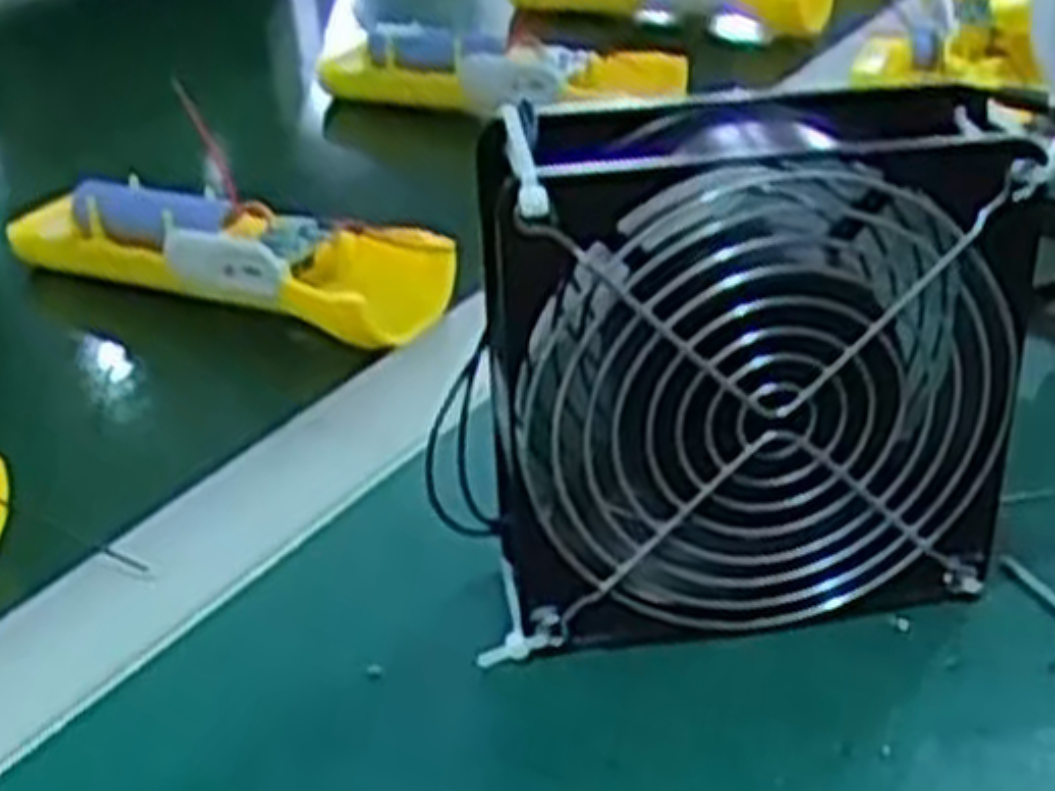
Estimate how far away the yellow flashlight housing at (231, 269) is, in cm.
53.8
